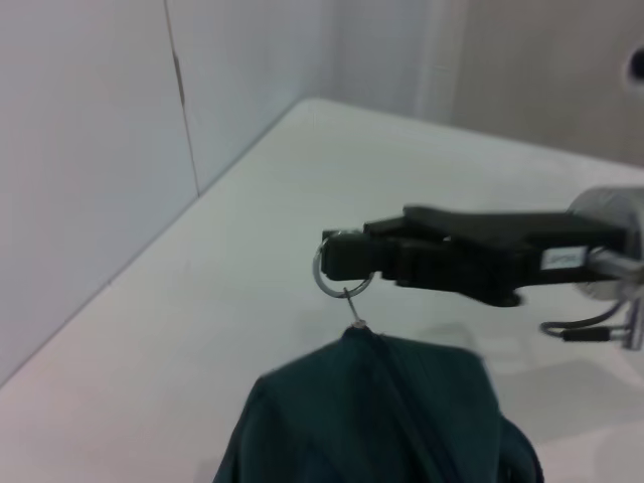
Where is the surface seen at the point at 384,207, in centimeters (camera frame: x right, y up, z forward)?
(6.9, 3.6, 61.2)

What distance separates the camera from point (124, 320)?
19.61 inches

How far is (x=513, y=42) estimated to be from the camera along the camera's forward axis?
1171 mm

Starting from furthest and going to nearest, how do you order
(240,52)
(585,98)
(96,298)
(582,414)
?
(585,98)
(240,52)
(96,298)
(582,414)

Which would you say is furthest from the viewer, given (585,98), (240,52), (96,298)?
(585,98)

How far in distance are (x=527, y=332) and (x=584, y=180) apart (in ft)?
0.770

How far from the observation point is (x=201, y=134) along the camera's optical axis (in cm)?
57.9

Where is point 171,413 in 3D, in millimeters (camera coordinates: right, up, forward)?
(-103, -121, 439)

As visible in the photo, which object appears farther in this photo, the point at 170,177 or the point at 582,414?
the point at 170,177

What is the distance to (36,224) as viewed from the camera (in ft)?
1.408

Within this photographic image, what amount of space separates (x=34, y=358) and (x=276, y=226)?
9.25 inches

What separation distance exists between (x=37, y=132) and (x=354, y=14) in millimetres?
527

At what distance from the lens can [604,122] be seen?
1.164 meters

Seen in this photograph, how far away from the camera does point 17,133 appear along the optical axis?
15.34 inches

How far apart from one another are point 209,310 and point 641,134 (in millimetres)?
941

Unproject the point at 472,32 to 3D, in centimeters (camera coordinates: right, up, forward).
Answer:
(30.4, 41.2, 120.1)

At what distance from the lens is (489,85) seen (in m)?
1.241

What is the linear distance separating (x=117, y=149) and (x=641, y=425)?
1.428ft

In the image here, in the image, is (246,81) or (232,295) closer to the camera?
(232,295)

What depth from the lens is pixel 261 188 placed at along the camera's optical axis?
62.8 cm

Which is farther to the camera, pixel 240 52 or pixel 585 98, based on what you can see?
pixel 585 98

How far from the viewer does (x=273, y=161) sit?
2.177 ft

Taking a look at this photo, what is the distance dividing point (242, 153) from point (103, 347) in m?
0.270
